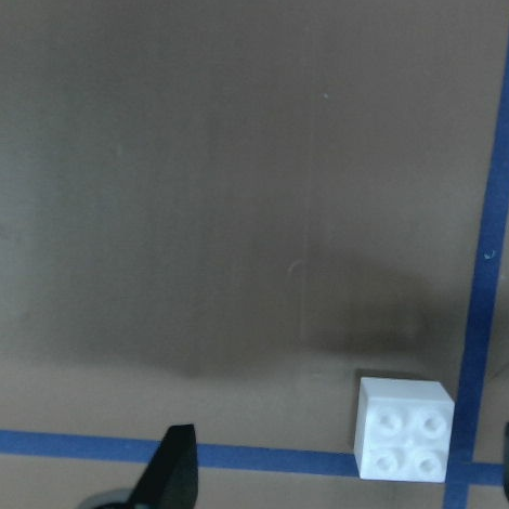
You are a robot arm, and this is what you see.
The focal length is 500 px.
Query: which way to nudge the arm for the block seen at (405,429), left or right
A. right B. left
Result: A
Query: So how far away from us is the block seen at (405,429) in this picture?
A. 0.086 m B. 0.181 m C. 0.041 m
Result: B
